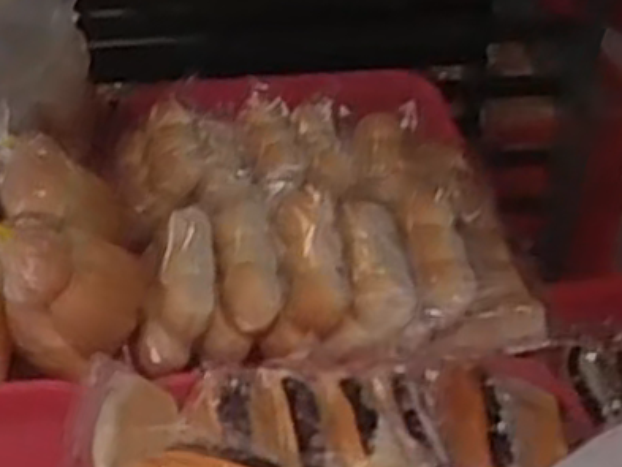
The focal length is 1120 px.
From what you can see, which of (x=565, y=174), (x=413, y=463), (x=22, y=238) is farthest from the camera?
(x=565, y=174)

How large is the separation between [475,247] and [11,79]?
0.395 meters

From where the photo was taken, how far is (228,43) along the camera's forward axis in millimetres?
1355

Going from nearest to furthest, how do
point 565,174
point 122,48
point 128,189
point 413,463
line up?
point 413,463, point 128,189, point 565,174, point 122,48

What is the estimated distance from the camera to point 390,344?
2.396 feet

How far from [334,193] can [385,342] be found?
0.451 ft

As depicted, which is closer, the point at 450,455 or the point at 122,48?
the point at 450,455

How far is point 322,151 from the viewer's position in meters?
0.890

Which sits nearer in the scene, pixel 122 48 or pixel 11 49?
pixel 11 49

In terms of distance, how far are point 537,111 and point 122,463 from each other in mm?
951

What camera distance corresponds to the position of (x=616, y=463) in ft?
0.849

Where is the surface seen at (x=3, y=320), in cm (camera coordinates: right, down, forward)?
(-20.4, 5.8, 73.2)

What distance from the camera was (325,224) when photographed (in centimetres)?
79.7

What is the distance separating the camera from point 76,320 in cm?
74.4

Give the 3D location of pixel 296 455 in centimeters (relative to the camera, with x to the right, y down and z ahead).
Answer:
(-0.9, 12.4, 63.6)

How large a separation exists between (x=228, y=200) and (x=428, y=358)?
198 mm

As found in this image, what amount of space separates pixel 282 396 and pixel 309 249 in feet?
0.485

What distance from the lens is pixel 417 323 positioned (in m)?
0.733

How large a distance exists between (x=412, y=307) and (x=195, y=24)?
0.676 meters

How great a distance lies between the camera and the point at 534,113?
1.461m

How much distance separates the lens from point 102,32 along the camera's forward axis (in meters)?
1.325

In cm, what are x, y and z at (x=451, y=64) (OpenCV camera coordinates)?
(17.5, -21.2, 141.7)

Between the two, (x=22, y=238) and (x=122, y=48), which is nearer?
(x=22, y=238)
